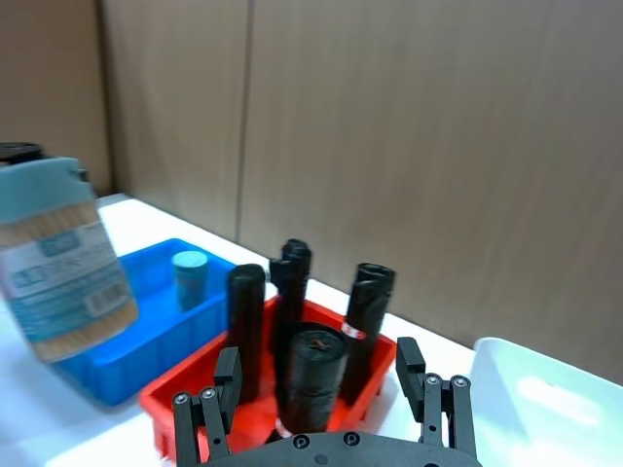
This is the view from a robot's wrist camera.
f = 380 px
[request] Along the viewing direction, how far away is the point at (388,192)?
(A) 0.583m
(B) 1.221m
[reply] A
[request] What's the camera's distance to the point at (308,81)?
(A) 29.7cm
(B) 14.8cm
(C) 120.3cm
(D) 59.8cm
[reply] D
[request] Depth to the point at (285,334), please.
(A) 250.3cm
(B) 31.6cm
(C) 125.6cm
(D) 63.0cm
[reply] B
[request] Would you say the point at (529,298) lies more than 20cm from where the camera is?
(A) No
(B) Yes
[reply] B
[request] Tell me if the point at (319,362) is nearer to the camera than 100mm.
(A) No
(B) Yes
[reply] A
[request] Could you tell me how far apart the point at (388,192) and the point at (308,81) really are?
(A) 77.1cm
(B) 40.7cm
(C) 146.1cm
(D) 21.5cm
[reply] D
